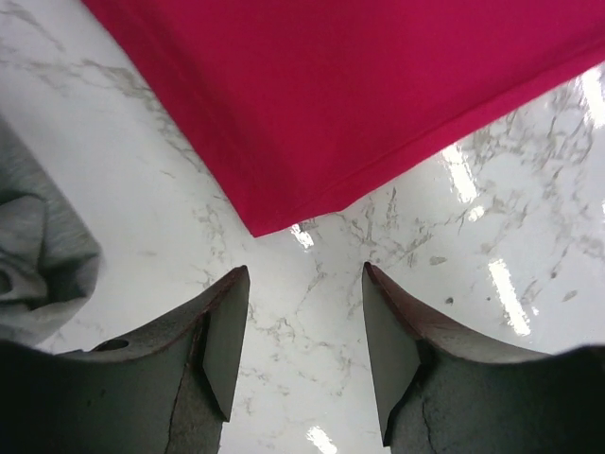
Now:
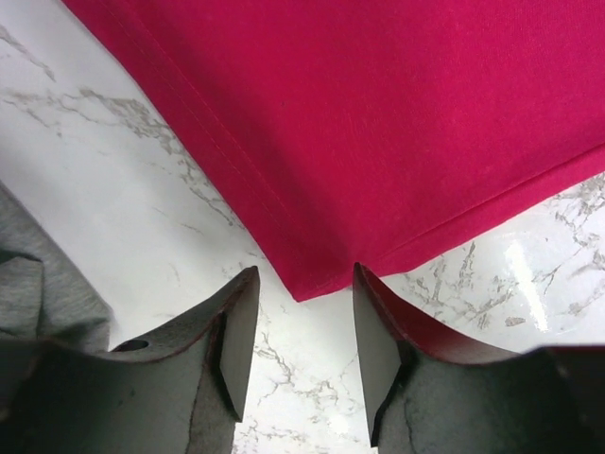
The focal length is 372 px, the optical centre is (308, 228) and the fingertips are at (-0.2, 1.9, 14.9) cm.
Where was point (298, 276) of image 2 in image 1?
[254, 216]
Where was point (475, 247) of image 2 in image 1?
[396, 191]
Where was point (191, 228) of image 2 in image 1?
[167, 174]
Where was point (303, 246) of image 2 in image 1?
[257, 189]
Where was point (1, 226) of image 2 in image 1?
[15, 168]
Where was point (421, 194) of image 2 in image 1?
[347, 141]
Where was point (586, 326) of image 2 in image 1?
[498, 265]
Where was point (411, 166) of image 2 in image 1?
[341, 118]
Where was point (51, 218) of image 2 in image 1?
[54, 164]
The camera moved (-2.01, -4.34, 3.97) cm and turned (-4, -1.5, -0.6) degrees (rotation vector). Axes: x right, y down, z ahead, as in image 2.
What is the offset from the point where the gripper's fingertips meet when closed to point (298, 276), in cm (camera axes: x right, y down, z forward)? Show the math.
In image 1: (254, 216)
Lens distortion: small
Without the rotation = (254, 216) rotated by (4, 1.5, 0.6) degrees = (264, 189)
Shift in y = 189 - 276 = -87 px
Pixels from centre = 189 - 228 = -39 px
Depth = (focal length × move down - pixels from centre × move ahead) / shift = (372 × (-4.34) - (-39) × 3.97) / (-87) = (-1614.48 - (-154.83)) / (-87) = -1459.65 / (-87) = 16.8 cm
Right of the camera = (x - centre x) × depth / focal length = (298 - 308) × 16.8 / 372 = -0.5 cm
Down from the camera = (y - centre y) × depth / focal length = (276 - 228) × 16.8 / 372 = 2.2 cm
From the fingertips = (right, down, depth) - fingertips = (-0.5, 2.2, 16.8) - (-0.2, 1.9, 14.9) = (-0.3, 0.3, 1.9) cm
Would closing now pinch that exact spot? maybe
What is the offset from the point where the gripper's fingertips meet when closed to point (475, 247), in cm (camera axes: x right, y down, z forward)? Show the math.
In image 1: (396, 191)
Lens distortion: small
Without the rotation = (396, 191) rotated by (4, 1.5, 0.6) degrees = (408, 165)
Shift in y = 165 - 247 = -82 px
Pixels from centre = 165 - 228 = -63 px
Depth = (focal length × move down - pixels from centre × move ahead) / shift = (372 × (-4.34) - (-63) × 3.97) / (-82) = (-1614.48 - (-250.11)) / (-82) = -1364.37 / (-82) = 16.6 cm
Right of the camera = (x - centre x) × depth / focal length = (475 - 308) × 16.6 / 372 = 7.5 cm
Down from the camera = (y - centre y) × depth / focal length = (247 - 228) × 16.6 / 372 = 0.8 cm
From the fingertips = (right, down, depth) - fingertips = (7.5, 0.8, 16.6) - (-0.2, 1.9, 14.9) = (7.7, -1.1, 1.7) cm
Would closing now pinch that exact spot? no
